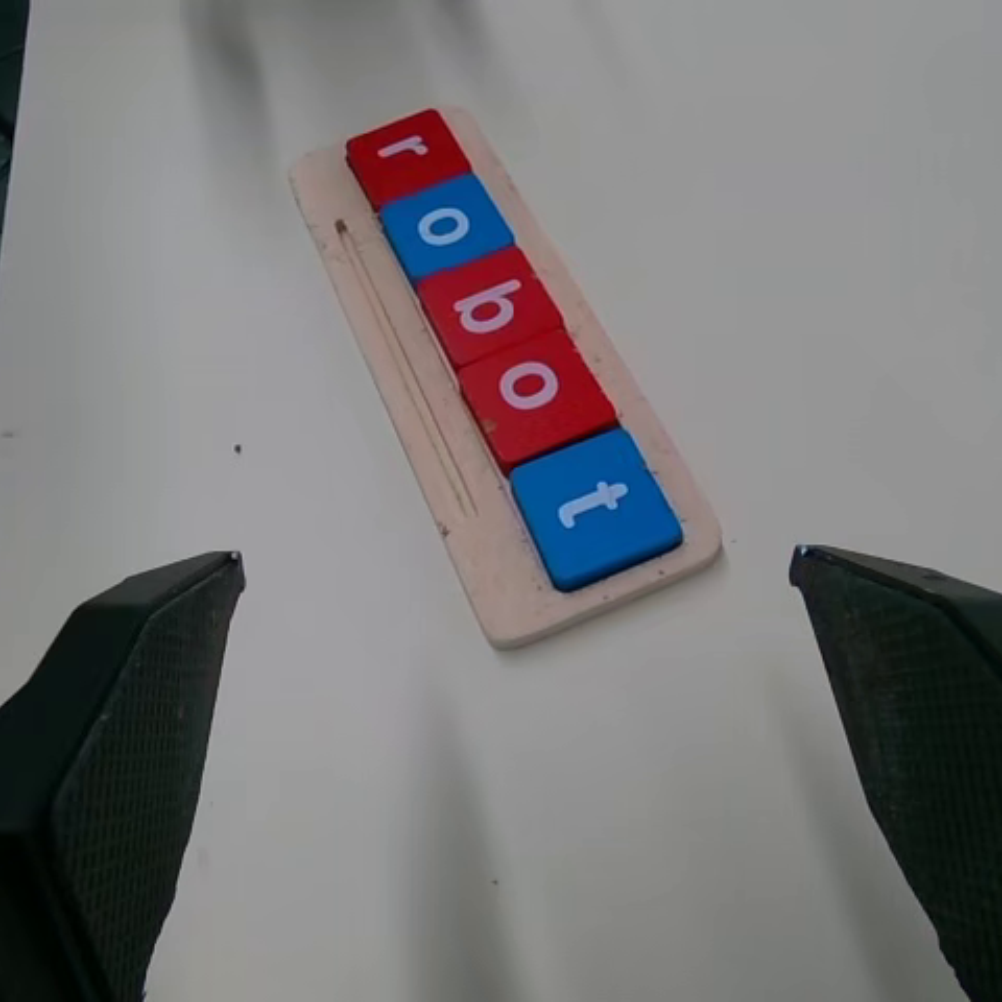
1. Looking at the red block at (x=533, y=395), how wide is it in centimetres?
About 2.9 cm.
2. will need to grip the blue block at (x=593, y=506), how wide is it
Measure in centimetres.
About 2.9 cm.
